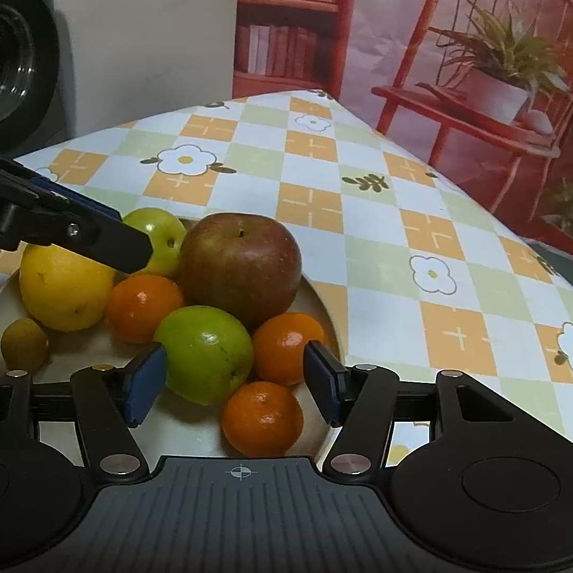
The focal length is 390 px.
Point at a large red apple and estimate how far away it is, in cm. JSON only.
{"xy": [240, 264], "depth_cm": 18.6}
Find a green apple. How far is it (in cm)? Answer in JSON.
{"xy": [205, 352], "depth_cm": 16.6}
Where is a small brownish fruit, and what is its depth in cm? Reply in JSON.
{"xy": [24, 344], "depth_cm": 17.9}
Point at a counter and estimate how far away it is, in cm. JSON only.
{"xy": [413, 226], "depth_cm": 31.4}
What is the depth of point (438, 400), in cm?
7.6
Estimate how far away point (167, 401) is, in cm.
18.7
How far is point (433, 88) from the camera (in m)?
0.64
